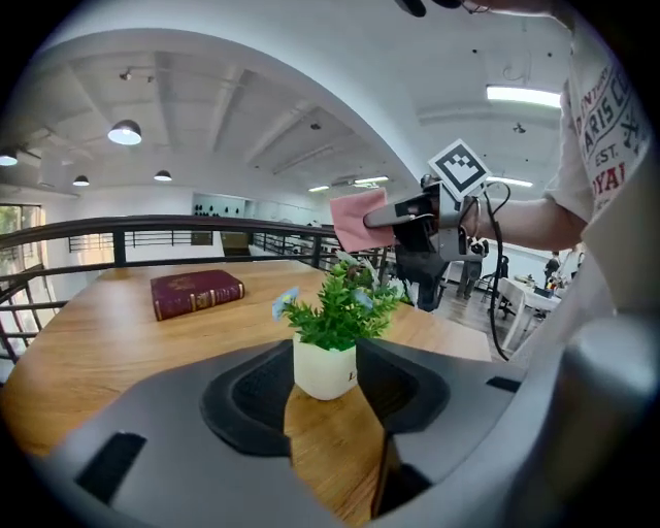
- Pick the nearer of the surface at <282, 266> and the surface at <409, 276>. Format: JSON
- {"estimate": "surface at <282, 266>"}
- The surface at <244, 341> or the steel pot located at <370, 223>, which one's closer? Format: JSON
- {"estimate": null}
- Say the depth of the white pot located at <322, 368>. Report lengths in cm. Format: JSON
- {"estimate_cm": 14.8}
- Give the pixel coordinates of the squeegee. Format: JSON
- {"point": null}
